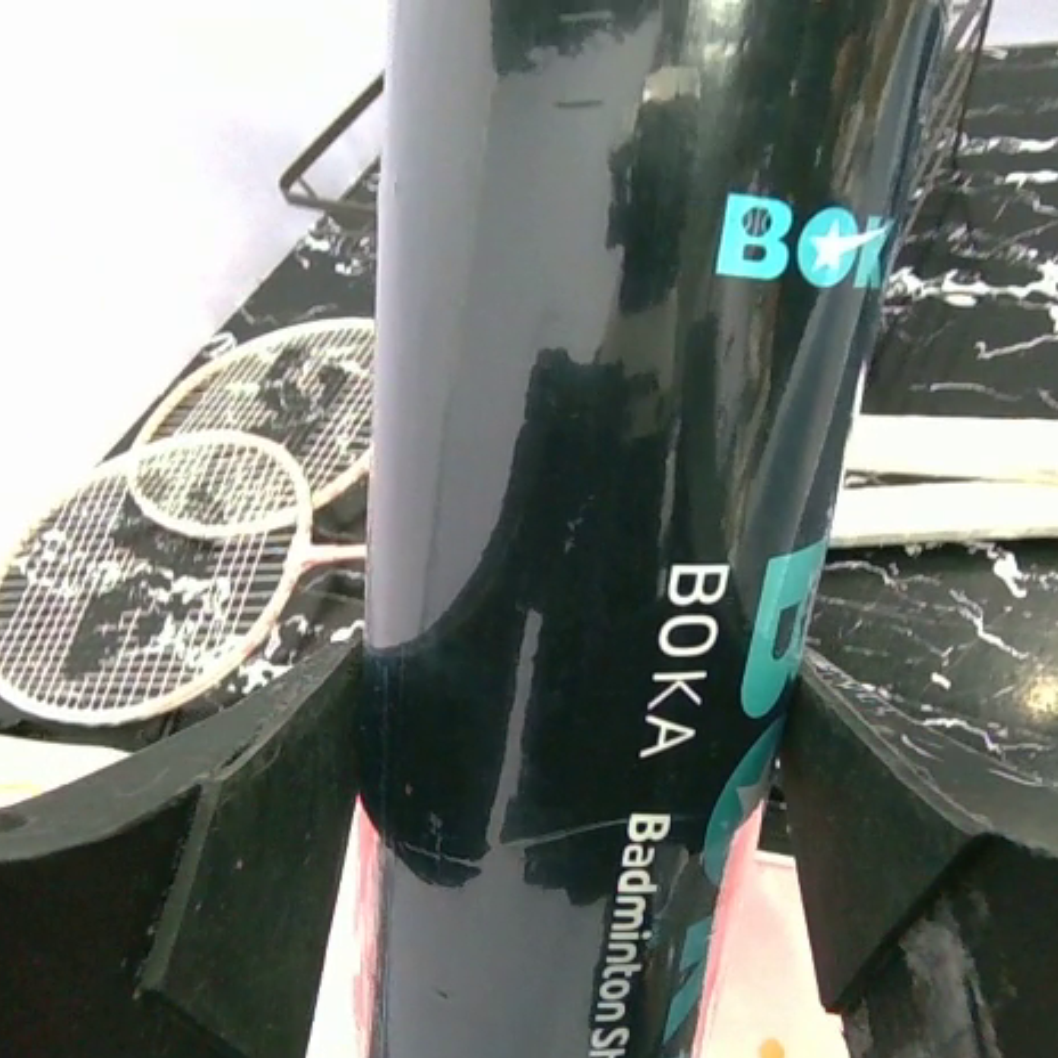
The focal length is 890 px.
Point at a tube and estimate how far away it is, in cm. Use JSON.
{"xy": [648, 194], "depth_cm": 8.6}
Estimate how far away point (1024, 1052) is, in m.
0.07
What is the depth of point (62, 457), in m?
0.65
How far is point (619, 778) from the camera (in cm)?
11.1
